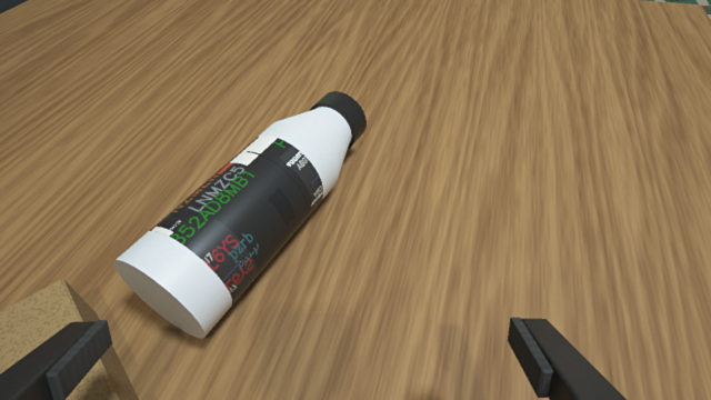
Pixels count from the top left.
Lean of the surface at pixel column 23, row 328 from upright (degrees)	90
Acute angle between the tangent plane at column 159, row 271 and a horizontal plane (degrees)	19
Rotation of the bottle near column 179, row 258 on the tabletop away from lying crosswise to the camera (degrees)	60
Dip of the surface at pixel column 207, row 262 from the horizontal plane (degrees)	45
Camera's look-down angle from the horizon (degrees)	46
